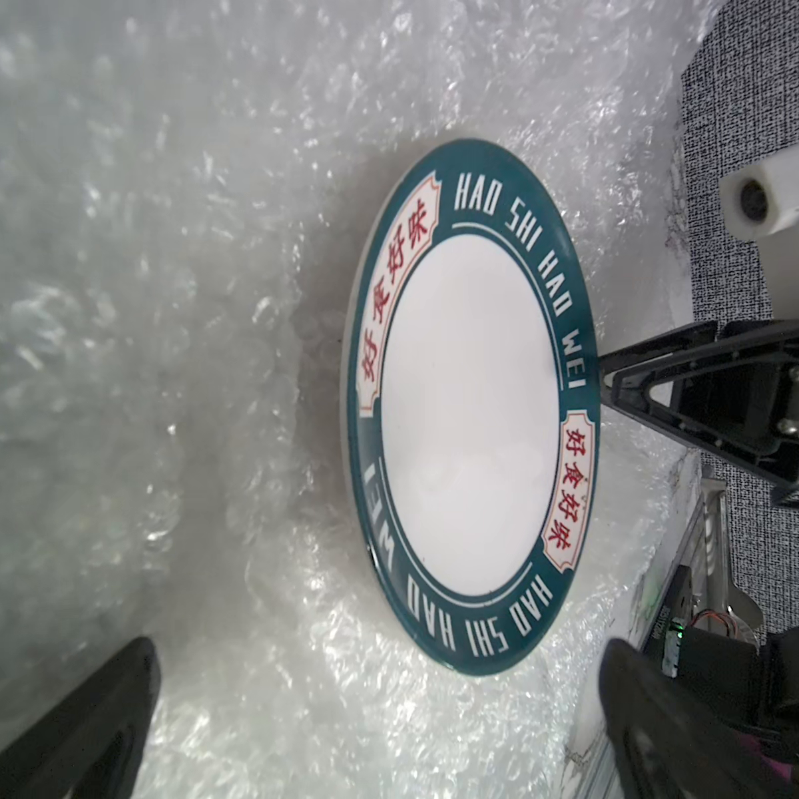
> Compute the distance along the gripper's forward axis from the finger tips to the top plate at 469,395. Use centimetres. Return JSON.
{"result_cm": 9.7}
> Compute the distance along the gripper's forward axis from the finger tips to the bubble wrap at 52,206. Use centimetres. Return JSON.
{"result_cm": 2.8}
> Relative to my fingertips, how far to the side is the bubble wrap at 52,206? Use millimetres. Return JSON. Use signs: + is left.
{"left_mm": 59}
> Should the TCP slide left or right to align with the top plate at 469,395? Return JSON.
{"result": "right"}
